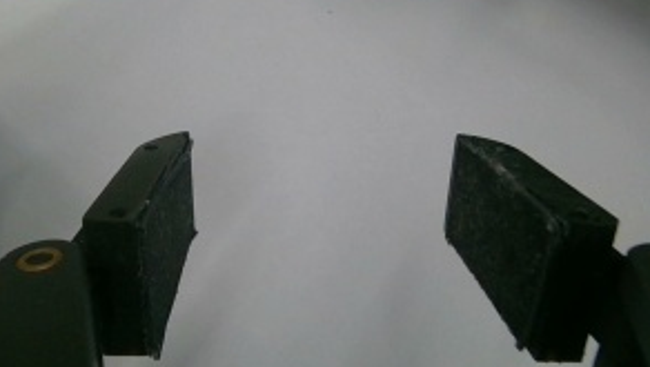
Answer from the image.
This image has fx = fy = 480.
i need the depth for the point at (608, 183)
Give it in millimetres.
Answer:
That's 251 millimetres.
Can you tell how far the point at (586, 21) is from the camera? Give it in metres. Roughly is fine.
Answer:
0.30 metres.
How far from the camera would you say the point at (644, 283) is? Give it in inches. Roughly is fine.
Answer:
It's roughly 3 inches from the lens.
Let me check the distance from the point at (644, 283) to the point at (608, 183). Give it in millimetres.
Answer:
206 millimetres or so.
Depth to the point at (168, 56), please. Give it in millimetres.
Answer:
It's roughly 193 millimetres from the lens.
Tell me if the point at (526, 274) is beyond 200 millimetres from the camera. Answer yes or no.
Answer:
no
